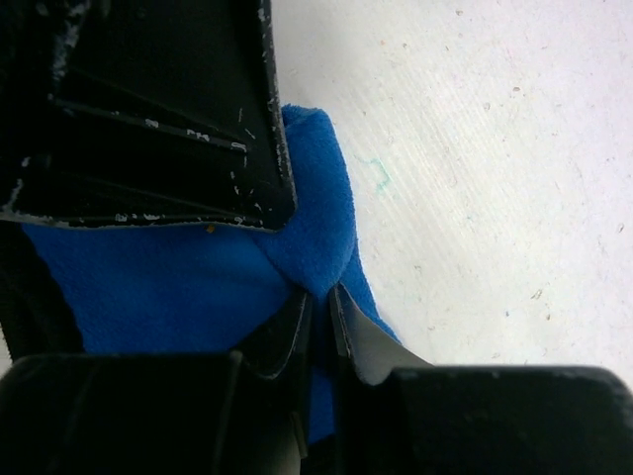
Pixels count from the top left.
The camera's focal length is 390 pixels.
1. More than 0.09 m between the camera and the spot at pixel (83, 246)? Reply YES or NO.
YES.
2. Say the depth of the spot at pixel (613, 270). Tell me briefly.
0.212 m, roughly.
3. please estimate depth for the spot at pixel (3, 249)
Tell me briefly.
0.116 m, roughly.
4. Looking at this photo, is the spot at pixel (326, 230) or the spot at pixel (460, 67) farther from where the picture was taken? Tell me briefly.
That would be the spot at pixel (460, 67).
5. Find the depth of the spot at pixel (406, 116). Tell me briefly.
About 0.165 m from the camera.
6. What is the depth value of the spot at pixel (379, 200)? Tell me briefly.
0.165 m, roughly.
